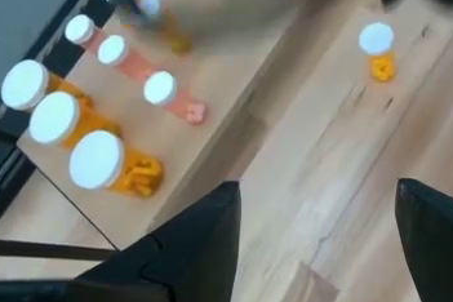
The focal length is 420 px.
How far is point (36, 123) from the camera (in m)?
0.35
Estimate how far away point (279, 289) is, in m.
0.35
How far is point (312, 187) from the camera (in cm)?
37.4
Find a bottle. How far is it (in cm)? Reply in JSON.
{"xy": [112, 168], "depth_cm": 30.8}
